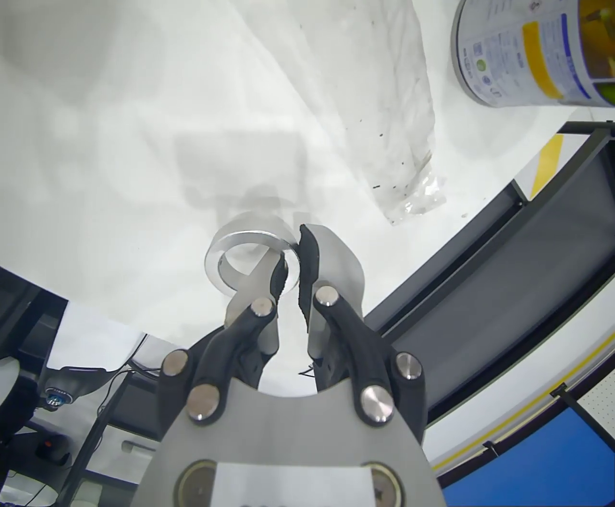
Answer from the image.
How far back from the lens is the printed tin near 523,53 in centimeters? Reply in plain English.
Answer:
Close to 7.2 cm.
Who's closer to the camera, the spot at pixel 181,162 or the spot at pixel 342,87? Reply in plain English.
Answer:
The closer one is the spot at pixel 342,87.
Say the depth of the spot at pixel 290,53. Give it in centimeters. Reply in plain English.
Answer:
That's 10.1 cm.
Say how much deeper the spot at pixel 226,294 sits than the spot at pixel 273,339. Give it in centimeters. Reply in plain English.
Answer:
The spot at pixel 226,294 is 3.8 cm farther back.
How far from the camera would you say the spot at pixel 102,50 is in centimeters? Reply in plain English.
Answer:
The camera is 9.2 cm from the spot at pixel 102,50.
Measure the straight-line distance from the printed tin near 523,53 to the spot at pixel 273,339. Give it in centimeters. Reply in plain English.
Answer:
I get 14.1 cm.
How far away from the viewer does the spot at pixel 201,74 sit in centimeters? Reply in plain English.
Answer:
It's roughly 10.2 cm from the lens.
